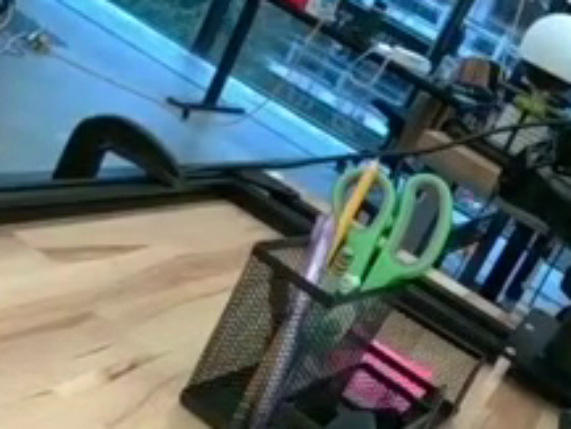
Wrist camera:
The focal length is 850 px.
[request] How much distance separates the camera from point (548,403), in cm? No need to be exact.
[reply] 72 centimeters, roughly.
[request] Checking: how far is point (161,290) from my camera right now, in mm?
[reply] That's 588 millimeters.
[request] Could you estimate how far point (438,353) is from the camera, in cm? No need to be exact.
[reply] About 71 centimeters.
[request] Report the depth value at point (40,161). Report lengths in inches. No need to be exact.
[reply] About 128 inches.
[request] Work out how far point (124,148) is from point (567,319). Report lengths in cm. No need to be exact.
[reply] Best guess: 41 centimeters.
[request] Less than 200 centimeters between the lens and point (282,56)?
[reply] no
